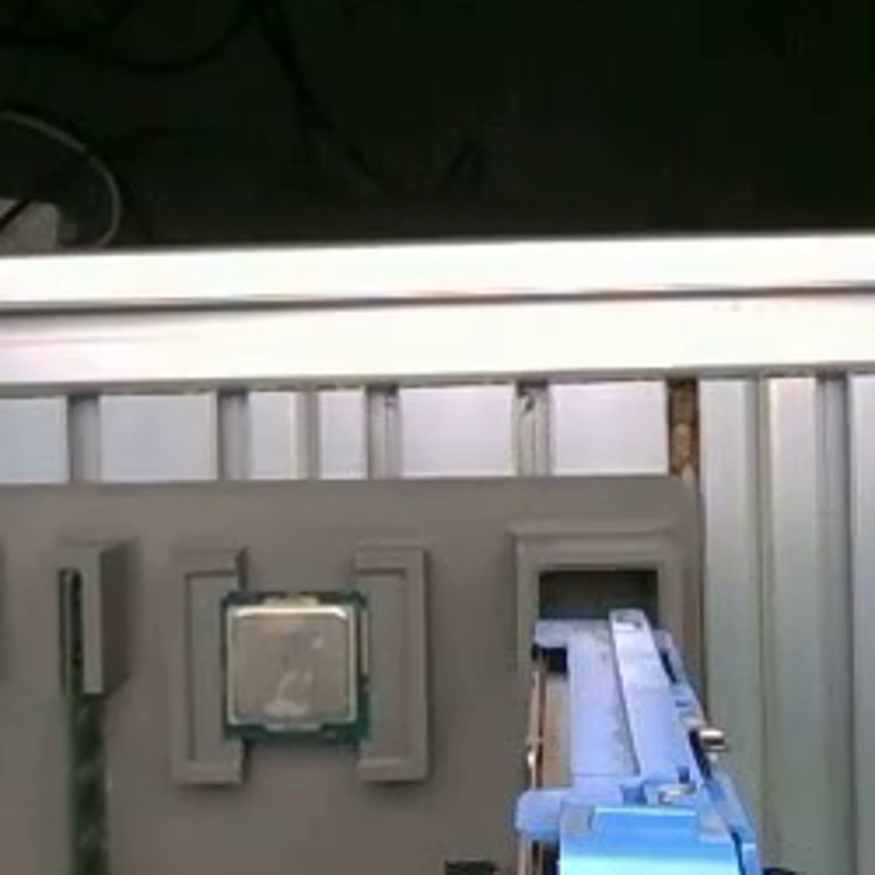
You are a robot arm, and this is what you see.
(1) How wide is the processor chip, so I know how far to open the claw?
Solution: around 1.4 inches
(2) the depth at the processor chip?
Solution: around 13.7 inches
